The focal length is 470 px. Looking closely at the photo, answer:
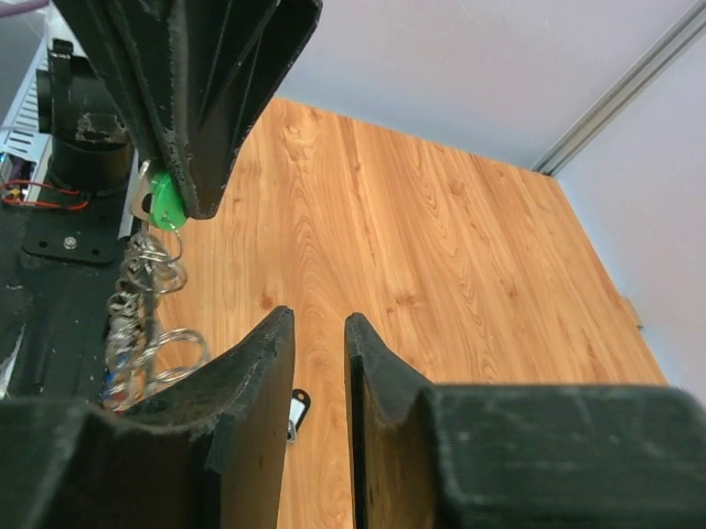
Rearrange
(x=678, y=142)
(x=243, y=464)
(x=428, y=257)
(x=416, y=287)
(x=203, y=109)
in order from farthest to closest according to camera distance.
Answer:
1. (x=678, y=142)
2. (x=428, y=257)
3. (x=416, y=287)
4. (x=203, y=109)
5. (x=243, y=464)

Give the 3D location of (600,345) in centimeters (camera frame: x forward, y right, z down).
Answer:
(66.2, 34.1, 11.2)

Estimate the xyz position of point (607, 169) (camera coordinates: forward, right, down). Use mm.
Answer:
(837, 444, -167)

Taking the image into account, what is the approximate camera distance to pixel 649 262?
2.454 ft

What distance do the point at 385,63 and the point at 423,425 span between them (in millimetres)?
759

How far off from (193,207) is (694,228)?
77.0cm

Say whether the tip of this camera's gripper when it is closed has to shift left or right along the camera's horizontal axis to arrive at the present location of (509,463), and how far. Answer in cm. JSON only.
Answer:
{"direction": "right", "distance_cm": 2.1}

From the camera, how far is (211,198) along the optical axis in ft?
0.514

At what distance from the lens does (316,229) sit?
21.46 inches

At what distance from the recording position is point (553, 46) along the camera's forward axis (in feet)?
2.423

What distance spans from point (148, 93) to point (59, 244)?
336 millimetres

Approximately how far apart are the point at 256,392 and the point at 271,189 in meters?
0.485

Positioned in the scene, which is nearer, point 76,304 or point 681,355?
point 76,304

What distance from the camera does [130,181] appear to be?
18.06 inches

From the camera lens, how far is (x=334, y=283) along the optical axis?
0.512 metres

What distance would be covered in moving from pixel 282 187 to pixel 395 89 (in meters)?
0.312

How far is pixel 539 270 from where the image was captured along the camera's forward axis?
0.702 meters

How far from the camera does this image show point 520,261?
692 millimetres

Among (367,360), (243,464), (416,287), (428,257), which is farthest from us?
(428,257)

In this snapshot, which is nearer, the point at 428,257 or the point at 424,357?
the point at 424,357

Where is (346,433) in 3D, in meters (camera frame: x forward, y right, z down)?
(0.416, -0.006, 0.149)

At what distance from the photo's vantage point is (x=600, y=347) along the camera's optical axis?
2.164 ft

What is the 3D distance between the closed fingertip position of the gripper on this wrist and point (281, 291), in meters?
0.330

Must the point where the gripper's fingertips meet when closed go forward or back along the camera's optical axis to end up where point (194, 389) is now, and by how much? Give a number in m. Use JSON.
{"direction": "back", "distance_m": 0.066}

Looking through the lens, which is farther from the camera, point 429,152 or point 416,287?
point 429,152

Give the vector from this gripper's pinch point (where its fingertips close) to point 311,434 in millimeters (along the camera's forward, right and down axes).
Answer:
(253, -24, 128)

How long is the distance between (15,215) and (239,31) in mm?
366
